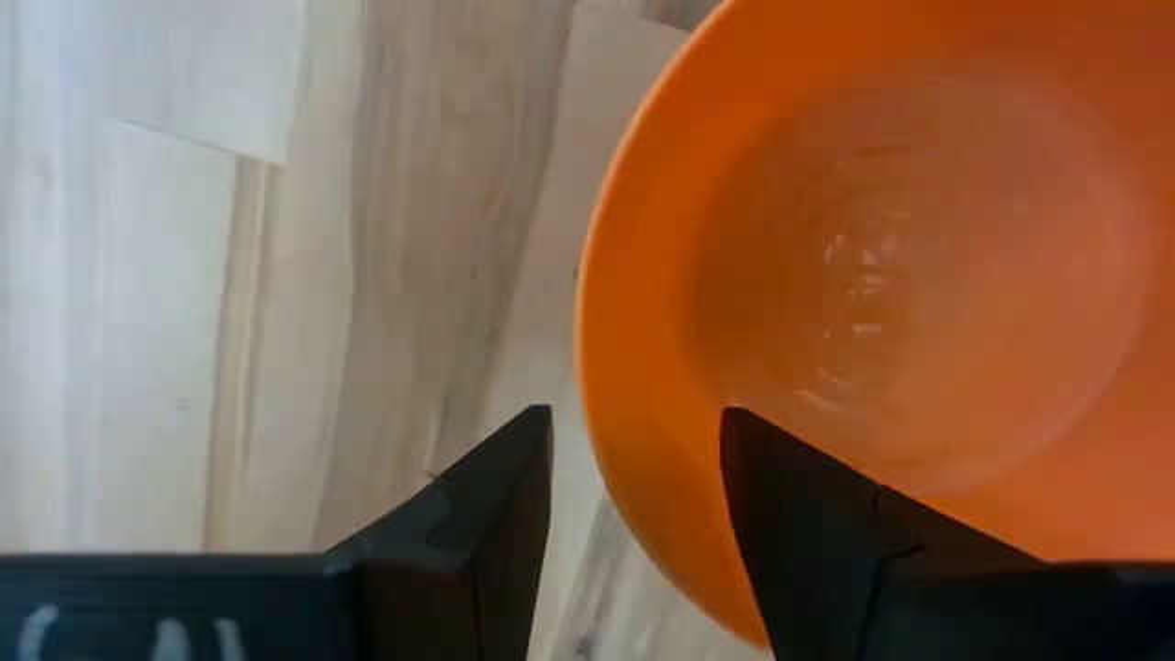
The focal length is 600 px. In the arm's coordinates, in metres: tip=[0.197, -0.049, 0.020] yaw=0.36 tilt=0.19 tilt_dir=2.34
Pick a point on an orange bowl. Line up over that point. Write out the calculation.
Orange bowl: at (878, 265)
Going straight down, the gripper lands at: (647, 439)
Error right in the image ≈ 0.048 m
Error up in the image ≈ 0.030 m
Image right, in the arm's axes = (cos(yaw), sin(yaw)) = (cos(0.36), sin(0.36)) = (0.936, 0.352)
Image up, in the arm's axes = (-sin(yaw), cos(yaw)) = (-0.352, 0.936)
Move = error right * image right + error up * image up = 0.048 * (0.936, 0.352) + 0.030 * (-0.352, 0.936) = (0.034, 0.045) m
Goal = tip + move = (0.197, -0.049) + (0.034, 0.045) = (0.231, -0.004) m
Length of the move = sqrt(0.034^2 + 0.045^2) = 0.056 m
Lined up before moving (within 0.02 m)? 0.056 >= 0.02, so no
